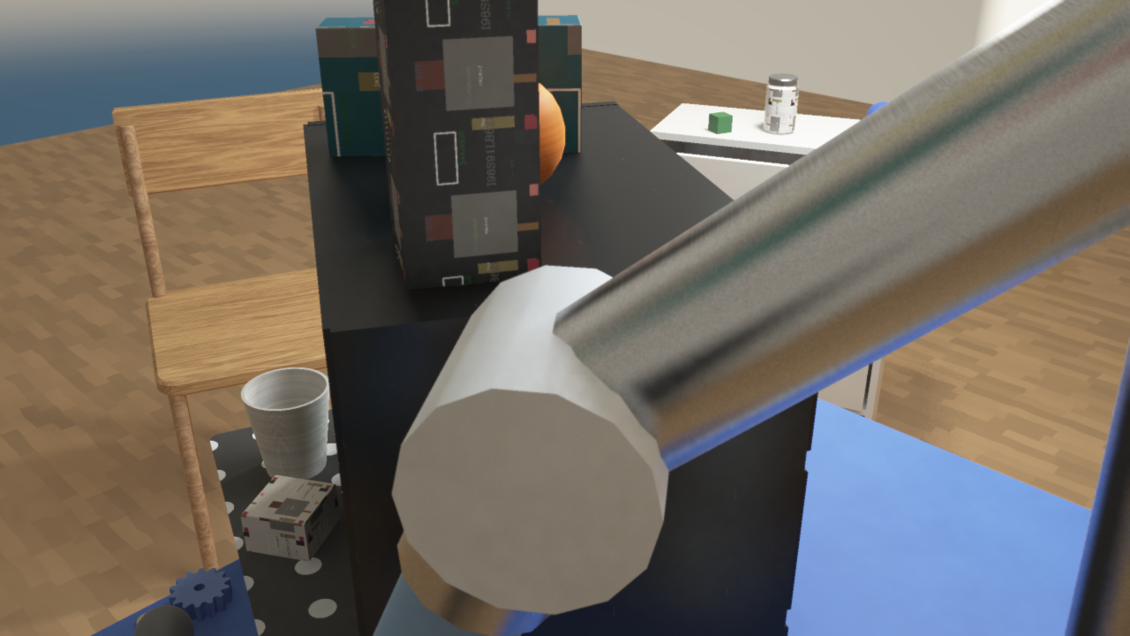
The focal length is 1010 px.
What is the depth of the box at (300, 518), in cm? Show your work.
Physical size ≈ 7.9 cm
Edge pixels: (244, 510), (334, 524)
Apparent size = √((334 − 244)² + (524 − 510)²) = 91 px
Depth = focal length × physical size ÷ apparent size = 1010 × 7.9 ÷ 91 = 87.7 cm
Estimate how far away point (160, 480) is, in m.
2.284
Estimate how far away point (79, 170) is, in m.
4.327
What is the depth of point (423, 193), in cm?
47.8
